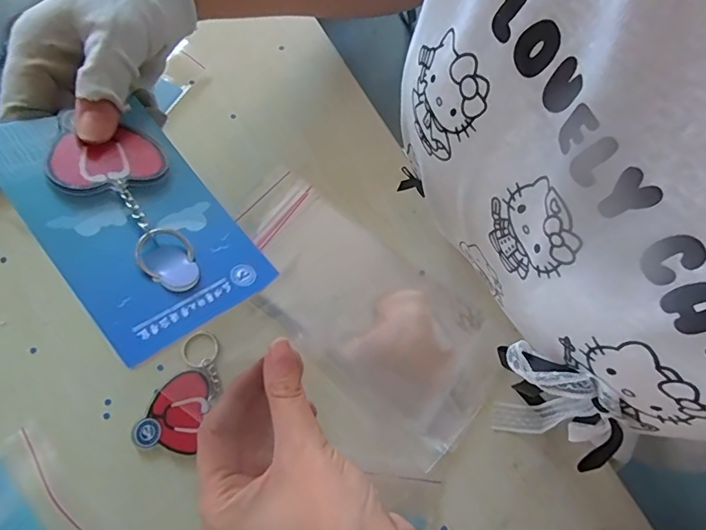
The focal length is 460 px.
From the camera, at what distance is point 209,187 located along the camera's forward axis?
0.344 metres

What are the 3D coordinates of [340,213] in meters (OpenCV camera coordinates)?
(-0.009, -0.038, 0.341)

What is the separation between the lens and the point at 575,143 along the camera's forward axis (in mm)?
171

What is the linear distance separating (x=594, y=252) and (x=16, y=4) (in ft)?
1.487

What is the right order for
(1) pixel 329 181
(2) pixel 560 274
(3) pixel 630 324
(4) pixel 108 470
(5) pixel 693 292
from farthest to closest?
(1) pixel 329 181 → (4) pixel 108 470 → (2) pixel 560 274 → (3) pixel 630 324 → (5) pixel 693 292

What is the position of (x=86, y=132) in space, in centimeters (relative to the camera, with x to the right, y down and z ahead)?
(-12.9, -6.4, 22.3)

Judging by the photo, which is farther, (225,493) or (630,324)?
(225,493)

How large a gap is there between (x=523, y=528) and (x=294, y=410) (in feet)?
0.564

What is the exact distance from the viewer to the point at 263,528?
18.8cm

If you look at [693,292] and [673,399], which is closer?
[693,292]

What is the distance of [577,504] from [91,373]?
1.072 feet

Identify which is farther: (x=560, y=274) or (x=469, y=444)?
(x=469, y=444)

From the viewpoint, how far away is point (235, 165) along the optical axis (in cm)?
35.3

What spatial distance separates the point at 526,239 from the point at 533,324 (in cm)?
4.6

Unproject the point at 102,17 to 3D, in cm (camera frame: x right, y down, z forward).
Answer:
(-12.2, -12.0, 22.5)

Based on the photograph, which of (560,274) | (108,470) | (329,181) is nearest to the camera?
(560,274)

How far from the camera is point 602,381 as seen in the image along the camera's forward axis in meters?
0.195

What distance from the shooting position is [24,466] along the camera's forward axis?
11.30 inches

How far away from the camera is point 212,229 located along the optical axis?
23.2cm

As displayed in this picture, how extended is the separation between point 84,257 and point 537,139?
0.666ft

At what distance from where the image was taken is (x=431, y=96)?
22.4cm

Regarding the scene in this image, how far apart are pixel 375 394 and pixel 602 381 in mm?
147

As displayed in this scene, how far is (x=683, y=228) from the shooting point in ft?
0.505
